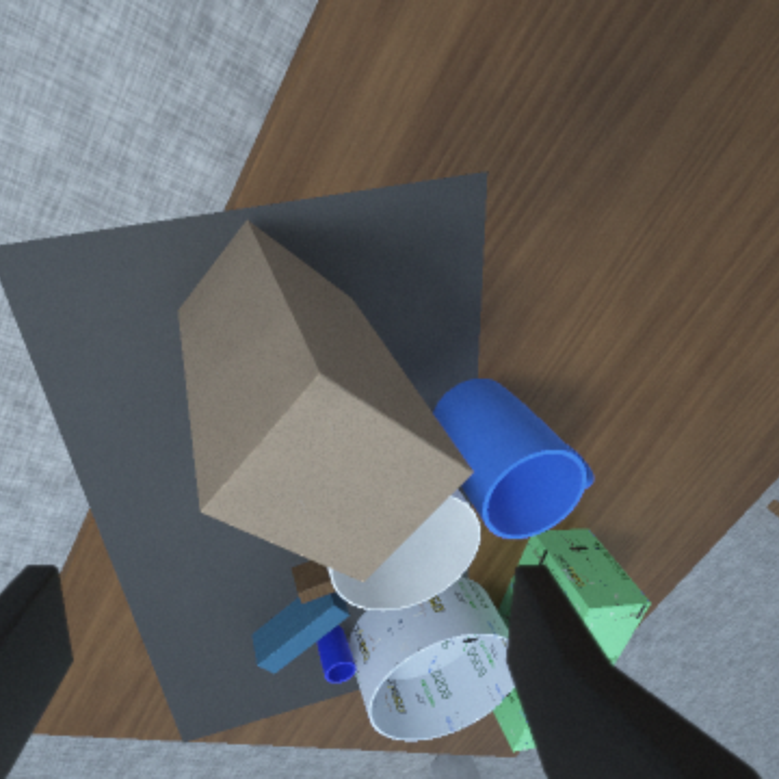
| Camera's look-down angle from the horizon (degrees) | 53 degrees |
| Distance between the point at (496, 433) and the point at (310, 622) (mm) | 262 millimetres |
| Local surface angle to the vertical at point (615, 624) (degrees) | 90 degrees |
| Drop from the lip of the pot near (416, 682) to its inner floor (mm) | 71 millimetres |
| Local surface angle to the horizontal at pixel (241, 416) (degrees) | 90 degrees |
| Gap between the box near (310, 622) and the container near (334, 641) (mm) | 31 millimetres |
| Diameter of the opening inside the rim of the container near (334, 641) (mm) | 27 millimetres |
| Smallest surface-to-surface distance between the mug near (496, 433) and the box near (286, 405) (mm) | 122 millimetres |
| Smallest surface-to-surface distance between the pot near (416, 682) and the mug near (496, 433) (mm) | 158 millimetres |
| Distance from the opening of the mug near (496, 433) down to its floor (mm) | 106 millimetres |
